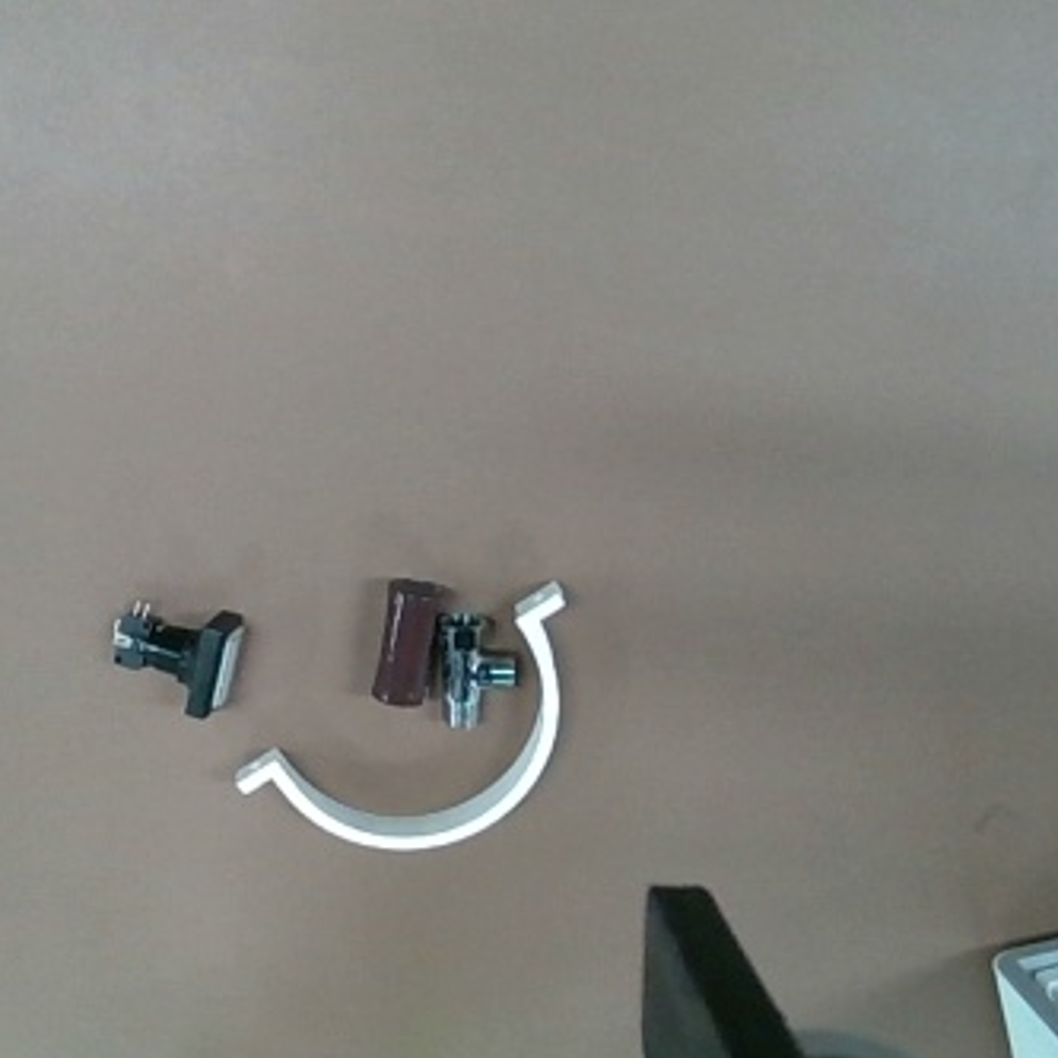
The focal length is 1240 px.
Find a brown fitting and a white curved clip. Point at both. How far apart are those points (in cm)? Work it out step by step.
Brown fitting: pixel (408, 643), depth: about 62.9 cm
White curved clip: pixel (446, 830), depth: about 65.8 cm
Offset across the image: about 10.6 cm
Depth offset = 65.8 - 62.9 = 2.9 cm
Distance = sqrt(offset across the image^2 + depth offset^2) = sqrt(10.6^2 + 2.9^2) = 11.0 cm
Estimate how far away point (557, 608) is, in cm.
63.2
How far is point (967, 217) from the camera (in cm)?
60.0
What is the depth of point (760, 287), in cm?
61.0
